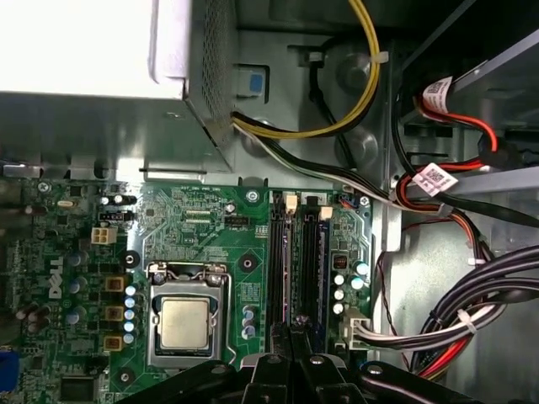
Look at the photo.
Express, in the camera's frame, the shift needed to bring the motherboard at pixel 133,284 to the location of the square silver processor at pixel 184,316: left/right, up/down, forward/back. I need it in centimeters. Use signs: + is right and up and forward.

(3.3, -1.9, -0.3)

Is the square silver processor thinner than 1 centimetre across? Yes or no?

no

